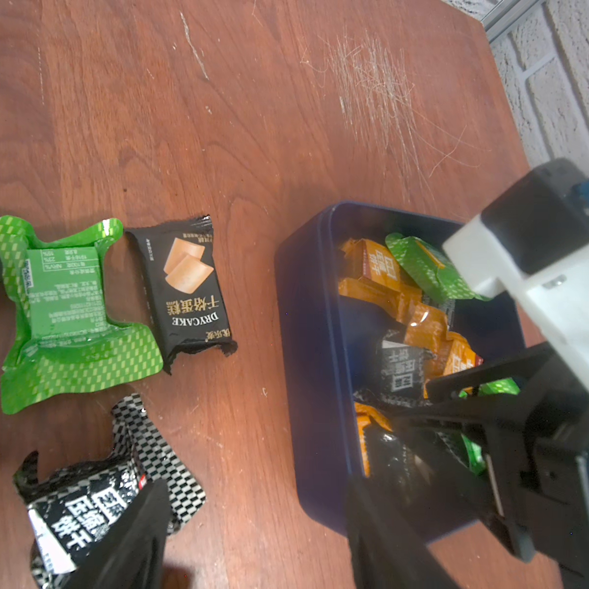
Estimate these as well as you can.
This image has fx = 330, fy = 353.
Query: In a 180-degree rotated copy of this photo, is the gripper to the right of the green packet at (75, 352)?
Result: no
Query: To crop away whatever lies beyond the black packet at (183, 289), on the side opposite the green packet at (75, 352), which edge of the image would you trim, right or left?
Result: right
